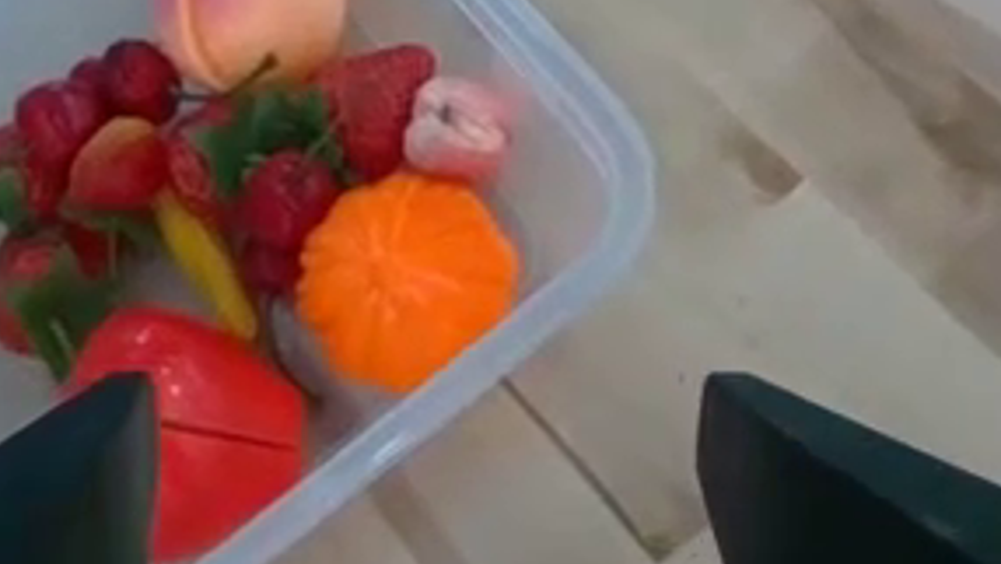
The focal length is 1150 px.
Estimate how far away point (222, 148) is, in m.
0.28
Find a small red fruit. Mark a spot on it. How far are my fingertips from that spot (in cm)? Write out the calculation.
Where the fingertips would meet: at (464, 423), depth: about 10.9 cm
Small red fruit: at (292, 190), depth: about 27.1 cm
Ahead = object depth - fingertip depth = 27.1 - 10.9 = 16.2 cm
Right of the fingertips: about -2.5 cm
Down from the fingertips: about -2.7 cm
Total distance = sqrt(ahead^2 + right^2 + down^2) = sqrt(16.2^2 + (-2.5)^2 + (-2.7)^2) = 16.6 cm
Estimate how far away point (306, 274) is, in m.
0.27
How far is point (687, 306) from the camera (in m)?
0.27
